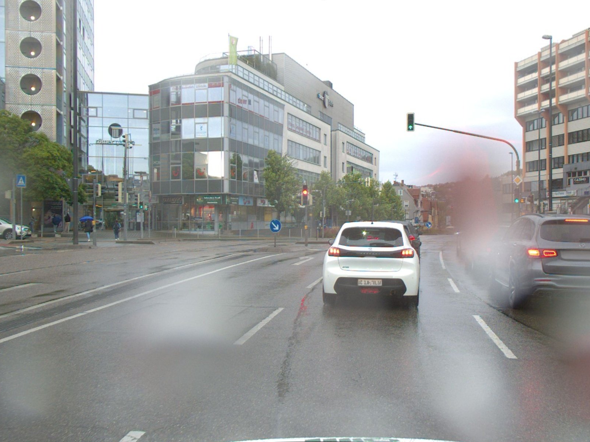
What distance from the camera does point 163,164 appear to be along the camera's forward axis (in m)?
77.2

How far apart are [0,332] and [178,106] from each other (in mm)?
60512

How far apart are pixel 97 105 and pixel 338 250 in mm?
71044

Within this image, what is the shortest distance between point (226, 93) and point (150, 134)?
11.2m

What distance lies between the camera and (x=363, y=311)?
32.2ft

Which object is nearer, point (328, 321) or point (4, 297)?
point (328, 321)

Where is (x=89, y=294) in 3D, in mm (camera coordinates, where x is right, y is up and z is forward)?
(-3904, -1329, 11501)

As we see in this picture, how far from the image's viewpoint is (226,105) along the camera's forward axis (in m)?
63.7

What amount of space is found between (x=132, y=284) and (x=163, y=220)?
58.2 metres

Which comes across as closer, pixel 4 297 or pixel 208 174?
pixel 4 297

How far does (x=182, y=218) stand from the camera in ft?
262

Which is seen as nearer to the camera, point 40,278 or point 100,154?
point 40,278

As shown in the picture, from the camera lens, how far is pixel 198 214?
7225 centimetres

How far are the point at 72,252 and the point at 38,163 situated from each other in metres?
37.6

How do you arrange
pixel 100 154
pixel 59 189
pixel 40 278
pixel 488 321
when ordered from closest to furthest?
pixel 488 321 < pixel 40 278 < pixel 59 189 < pixel 100 154

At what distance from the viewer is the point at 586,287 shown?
9368 mm

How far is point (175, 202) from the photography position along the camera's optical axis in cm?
6655

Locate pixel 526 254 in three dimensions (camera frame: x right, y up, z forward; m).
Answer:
(3.82, -0.53, 9.70)

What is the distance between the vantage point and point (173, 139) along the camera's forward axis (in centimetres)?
6651

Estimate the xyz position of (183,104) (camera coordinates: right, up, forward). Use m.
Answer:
(-12.12, 12.15, 65.56)

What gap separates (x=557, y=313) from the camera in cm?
956

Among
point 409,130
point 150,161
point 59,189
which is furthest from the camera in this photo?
point 150,161

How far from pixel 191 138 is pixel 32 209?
17.7m
